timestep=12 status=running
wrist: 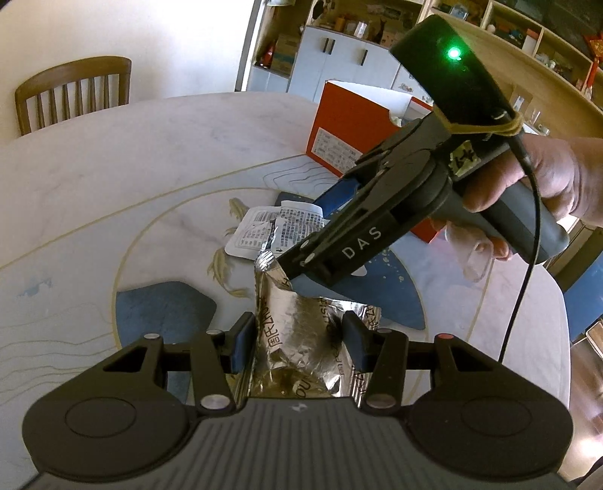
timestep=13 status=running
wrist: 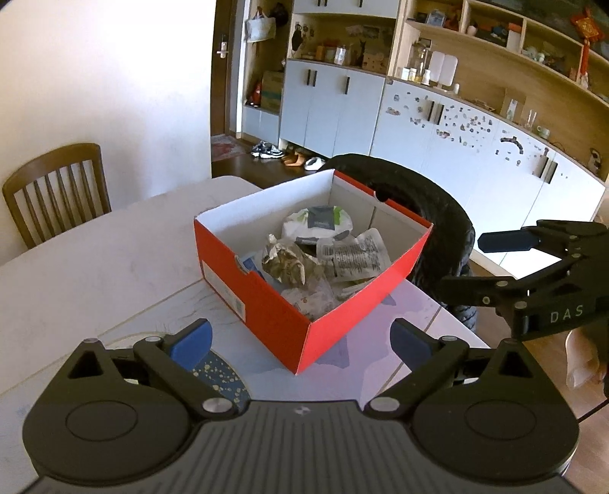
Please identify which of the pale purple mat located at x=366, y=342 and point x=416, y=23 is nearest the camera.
The pale purple mat located at x=366, y=342 is nearer.
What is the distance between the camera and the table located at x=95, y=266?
Its depth is about 40.6 cm.
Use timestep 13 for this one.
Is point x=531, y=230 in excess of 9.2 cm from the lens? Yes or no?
Yes.
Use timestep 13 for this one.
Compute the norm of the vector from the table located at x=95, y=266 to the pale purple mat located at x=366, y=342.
Around 46.4 cm.
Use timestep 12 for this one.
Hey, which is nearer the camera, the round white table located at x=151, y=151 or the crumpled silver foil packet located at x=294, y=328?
Should be the crumpled silver foil packet.
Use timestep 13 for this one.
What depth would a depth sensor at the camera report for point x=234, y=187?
Its depth is about 65.8 cm.
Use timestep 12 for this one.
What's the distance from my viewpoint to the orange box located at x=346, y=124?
About 31.6 cm from the camera.
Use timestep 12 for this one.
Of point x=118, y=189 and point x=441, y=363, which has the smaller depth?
That would be point x=441, y=363.
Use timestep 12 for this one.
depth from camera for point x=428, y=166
It's 11.6 cm away.
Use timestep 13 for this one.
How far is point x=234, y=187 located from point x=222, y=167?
188.7 cm or so.
